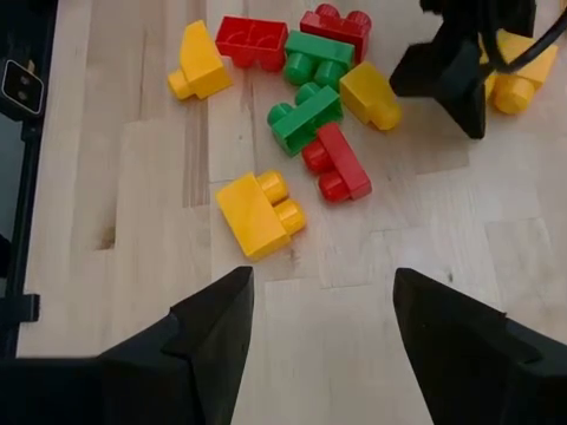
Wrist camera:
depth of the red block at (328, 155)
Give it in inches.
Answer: Roughly 13 inches.
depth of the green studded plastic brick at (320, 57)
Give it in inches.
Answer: Roughly 14 inches.
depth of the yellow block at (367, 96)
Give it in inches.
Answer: Roughly 13 inches.
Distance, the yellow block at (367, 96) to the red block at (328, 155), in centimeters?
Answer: Around 6 centimeters, point to point.
